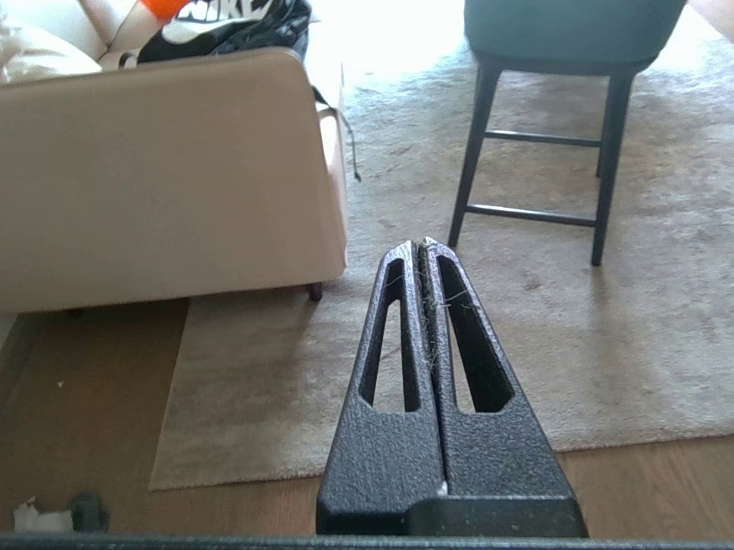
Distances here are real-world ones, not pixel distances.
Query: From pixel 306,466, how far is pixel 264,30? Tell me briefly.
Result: 0.98 m
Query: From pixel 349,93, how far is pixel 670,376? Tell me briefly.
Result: 1.45 m
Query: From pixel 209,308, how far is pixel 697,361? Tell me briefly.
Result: 1.16 m
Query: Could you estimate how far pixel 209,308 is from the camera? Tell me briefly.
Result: Approximately 1.28 m.
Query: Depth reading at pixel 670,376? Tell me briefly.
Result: About 1.04 m from the camera.
